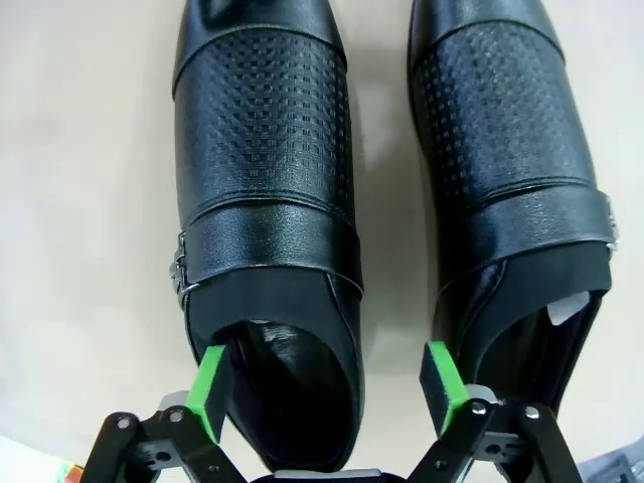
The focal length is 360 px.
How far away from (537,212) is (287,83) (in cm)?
10.3

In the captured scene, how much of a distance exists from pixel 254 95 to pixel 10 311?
30.2cm

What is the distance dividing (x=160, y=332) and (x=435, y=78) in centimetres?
22.9

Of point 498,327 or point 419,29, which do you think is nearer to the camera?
point 498,327

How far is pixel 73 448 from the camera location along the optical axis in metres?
0.307

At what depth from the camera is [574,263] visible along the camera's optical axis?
0.346 ft

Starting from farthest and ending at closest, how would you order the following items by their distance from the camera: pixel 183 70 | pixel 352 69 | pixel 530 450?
pixel 352 69, pixel 183 70, pixel 530 450

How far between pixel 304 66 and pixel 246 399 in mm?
138

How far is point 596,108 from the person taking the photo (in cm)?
16.8

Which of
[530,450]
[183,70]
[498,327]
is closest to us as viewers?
[530,450]

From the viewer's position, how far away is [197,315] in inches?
4.92

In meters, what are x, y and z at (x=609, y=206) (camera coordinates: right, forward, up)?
(0.117, 0.115, 0.017)

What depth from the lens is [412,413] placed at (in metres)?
0.253

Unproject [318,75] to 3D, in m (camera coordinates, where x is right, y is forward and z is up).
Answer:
(-0.002, 0.134, 0.069)

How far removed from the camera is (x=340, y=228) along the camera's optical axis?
0.130 metres

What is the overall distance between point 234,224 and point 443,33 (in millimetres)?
117

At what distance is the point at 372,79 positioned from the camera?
0.173 meters

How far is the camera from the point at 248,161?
123 mm

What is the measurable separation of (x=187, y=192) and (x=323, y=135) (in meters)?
0.056

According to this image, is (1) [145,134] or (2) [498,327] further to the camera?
(1) [145,134]

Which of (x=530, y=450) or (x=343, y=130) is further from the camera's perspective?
(x=343, y=130)

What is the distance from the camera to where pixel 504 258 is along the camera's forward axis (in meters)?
0.115

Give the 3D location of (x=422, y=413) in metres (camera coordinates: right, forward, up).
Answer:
(0.076, 0.253, -0.125)
